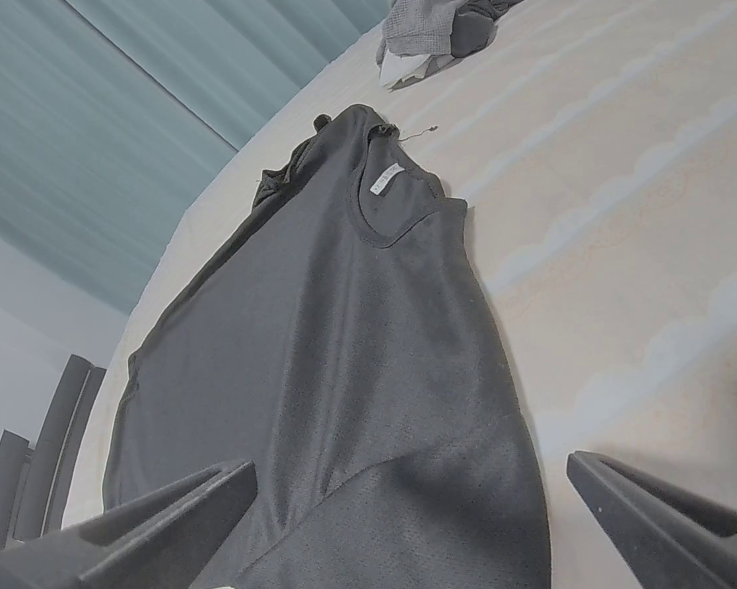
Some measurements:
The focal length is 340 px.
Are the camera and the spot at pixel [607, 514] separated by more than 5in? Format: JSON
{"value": false}
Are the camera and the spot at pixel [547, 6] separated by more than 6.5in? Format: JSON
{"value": true}
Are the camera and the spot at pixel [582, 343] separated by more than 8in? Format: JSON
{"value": false}
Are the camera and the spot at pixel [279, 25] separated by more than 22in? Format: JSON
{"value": true}
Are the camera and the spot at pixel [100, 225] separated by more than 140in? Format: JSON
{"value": false}
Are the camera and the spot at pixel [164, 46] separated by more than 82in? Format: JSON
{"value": false}
